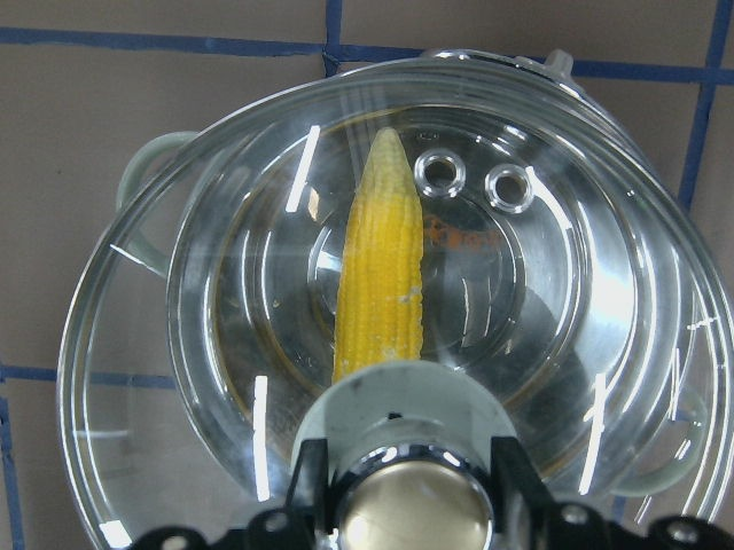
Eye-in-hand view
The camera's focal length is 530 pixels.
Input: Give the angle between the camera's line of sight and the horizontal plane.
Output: roughly 75 degrees
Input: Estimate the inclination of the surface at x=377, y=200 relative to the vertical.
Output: roughly 57 degrees
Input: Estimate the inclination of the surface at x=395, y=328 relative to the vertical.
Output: roughly 80 degrees
